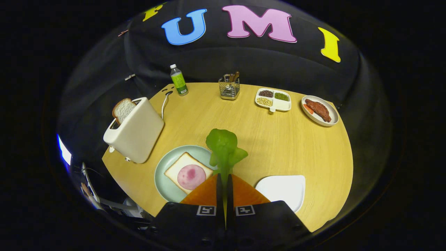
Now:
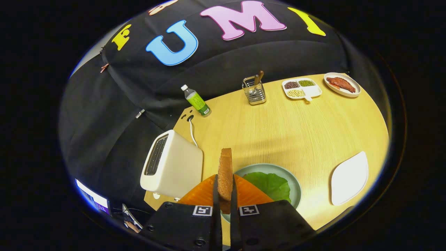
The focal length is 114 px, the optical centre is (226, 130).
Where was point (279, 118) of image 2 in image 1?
[237, 116]
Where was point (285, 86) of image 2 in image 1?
[260, 93]
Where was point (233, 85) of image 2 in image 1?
[218, 77]
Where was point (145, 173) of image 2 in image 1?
[111, 127]
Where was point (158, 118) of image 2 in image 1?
[143, 85]
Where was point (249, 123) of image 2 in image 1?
[210, 113]
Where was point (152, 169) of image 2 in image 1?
[117, 125]
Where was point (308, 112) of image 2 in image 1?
[265, 121]
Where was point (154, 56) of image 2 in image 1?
[164, 33]
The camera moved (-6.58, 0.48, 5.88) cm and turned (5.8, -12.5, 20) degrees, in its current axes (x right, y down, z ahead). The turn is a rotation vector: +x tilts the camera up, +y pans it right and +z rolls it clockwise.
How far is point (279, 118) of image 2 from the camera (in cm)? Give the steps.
Match in image 1: (237, 116)
Lens distortion: too large to triangulate
Depth ≈ 36.5 cm
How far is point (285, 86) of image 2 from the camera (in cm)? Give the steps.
Match in image 1: (260, 93)
Lens distortion: too large to triangulate
Depth ≈ 42.9 cm
